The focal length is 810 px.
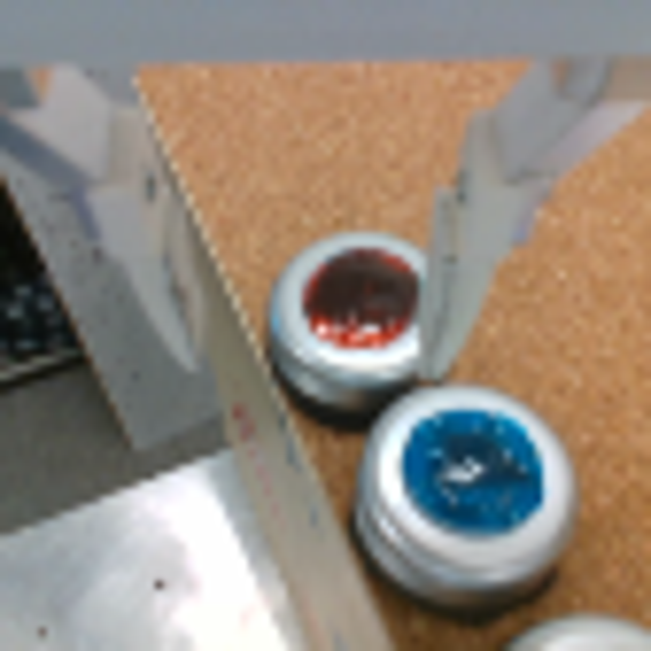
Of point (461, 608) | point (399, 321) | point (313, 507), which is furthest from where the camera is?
point (313, 507)

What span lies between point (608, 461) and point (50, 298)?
1880 millimetres

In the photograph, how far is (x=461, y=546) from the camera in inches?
9.14

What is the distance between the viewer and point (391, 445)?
248mm

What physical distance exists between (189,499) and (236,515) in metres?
0.047

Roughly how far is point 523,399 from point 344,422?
68 mm

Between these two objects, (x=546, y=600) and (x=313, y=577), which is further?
(x=313, y=577)

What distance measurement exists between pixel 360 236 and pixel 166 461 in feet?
5.382

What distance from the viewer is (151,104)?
1.329ft

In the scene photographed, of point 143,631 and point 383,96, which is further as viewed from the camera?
point 143,631

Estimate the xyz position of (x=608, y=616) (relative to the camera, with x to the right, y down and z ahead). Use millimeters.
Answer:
(87, 91, 260)

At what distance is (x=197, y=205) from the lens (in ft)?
1.200

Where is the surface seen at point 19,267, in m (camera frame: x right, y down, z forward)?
(-0.749, -0.142, 1.962)

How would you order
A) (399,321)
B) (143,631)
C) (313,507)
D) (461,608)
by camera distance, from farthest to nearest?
(143,631)
(313,507)
(399,321)
(461,608)

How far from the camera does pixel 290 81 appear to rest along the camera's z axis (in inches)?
16.29

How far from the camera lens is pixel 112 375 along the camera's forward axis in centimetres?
160.7

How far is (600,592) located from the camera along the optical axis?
0.264 meters

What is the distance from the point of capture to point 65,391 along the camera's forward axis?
199.1cm

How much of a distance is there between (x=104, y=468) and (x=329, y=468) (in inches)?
66.14

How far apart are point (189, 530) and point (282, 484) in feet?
1.241

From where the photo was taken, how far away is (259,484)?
55.3 centimetres

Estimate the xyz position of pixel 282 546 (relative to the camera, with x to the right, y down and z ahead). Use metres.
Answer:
(-0.034, 0.148, 0.549)

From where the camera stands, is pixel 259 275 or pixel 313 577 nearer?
pixel 259 275
